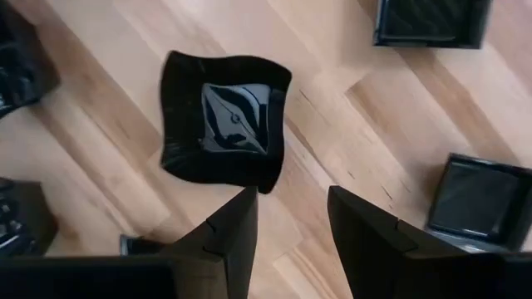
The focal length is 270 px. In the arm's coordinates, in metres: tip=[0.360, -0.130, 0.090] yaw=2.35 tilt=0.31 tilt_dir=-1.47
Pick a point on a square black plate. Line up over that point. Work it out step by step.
Square black plate: at (418, 23)
Going straight down, the gripper lands at: (316, 152)
Offset right in the image ~ 0.061 m
Offset up in the image ~ 0.086 m
Image right, in the arm's axes = (cos(yaw), sin(yaw)) = (cos(2.35), sin(2.35)) = (-0.703, 0.711)
Image up, in the arm's axes = (-sin(yaw), cos(yaw)) = (-0.711, -0.703)
Move = offset right * image right + offset up * image up = 0.061 * (-0.703, 0.711) + 0.086 * (-0.711, -0.703) = (-0.104, -0.017) m
Goal = tip + move = (0.360, -0.130) + (-0.104, -0.017) = (0.256, -0.147) m
Distance to move = sqrt((-0.104)**2 + (-0.017)**2) = 0.105 m
Already lined up (within 0.02 m)? 0.105 >= 0.02, so no
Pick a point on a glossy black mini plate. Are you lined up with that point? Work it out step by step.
Glossy black mini plate: at (222, 92)
Going straight down, the gripper lands at: (316, 152)
Offset right in the image ~ -0.073 m
Offset up in the image ~ 0.044 m
Image right, in the arm's axes = (cos(yaw), sin(yaw)) = (cos(2.35), sin(2.35)) = (-0.703, 0.711)
Image up, in the arm's axes = (-sin(yaw), cos(yaw)) = (-0.711, -0.703)
Move = offset right * image right + offset up * image up = -0.073 * (-0.703, 0.711) + 0.044 * (-0.711, -0.703) = (0.020, -0.083) m
Goal = tip + move = (0.360, -0.130) + (0.020, -0.083) = (0.380, -0.213) m
Distance to move = sqrt(0.020**2 + (-0.083)**2) = 0.085 m
Lined up (within 0.02 m)? 0.085 >= 0.02, so no
